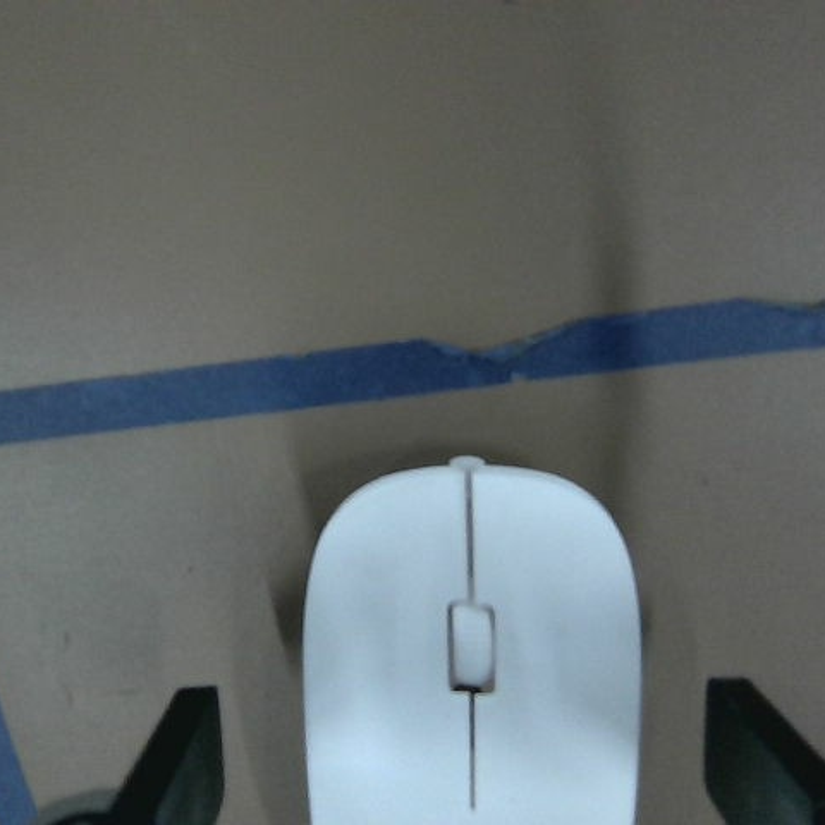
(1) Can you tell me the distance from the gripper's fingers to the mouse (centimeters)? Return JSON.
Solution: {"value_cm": 3.8}
